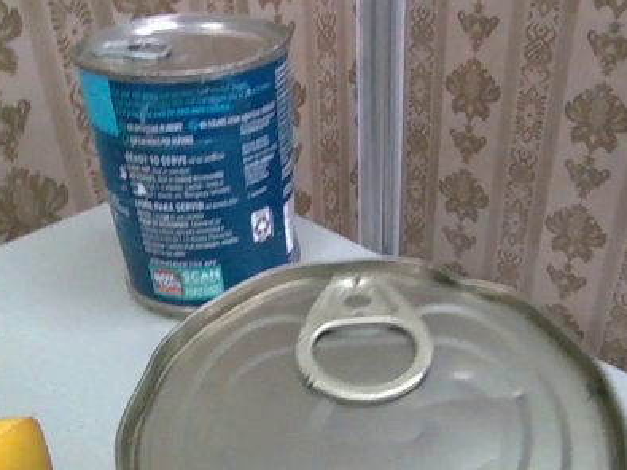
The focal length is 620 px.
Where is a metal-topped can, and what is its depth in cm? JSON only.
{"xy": [186, 91], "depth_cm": 21.9}
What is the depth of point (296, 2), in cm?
62.7
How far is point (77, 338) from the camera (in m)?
0.26
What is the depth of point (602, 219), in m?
0.65
